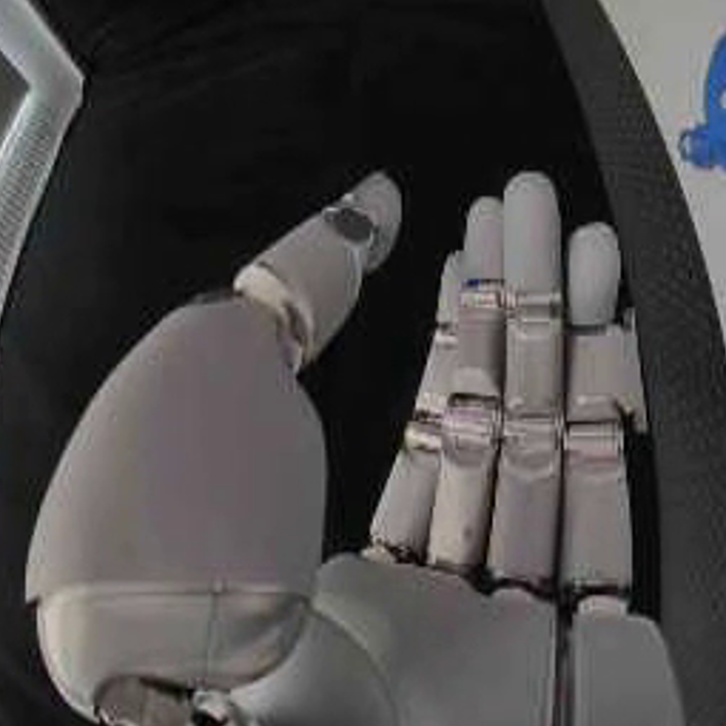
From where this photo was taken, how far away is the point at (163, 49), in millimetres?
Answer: It's about 1173 mm away.
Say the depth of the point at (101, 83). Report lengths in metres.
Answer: Roughly 1.32 m.
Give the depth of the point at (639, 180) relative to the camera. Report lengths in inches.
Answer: Approximately 10 in.
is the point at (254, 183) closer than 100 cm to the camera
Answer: yes
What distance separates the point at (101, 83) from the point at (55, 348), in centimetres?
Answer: Looks like 105 cm.
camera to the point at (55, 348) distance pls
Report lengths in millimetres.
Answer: It's roughly 965 mm from the lens.
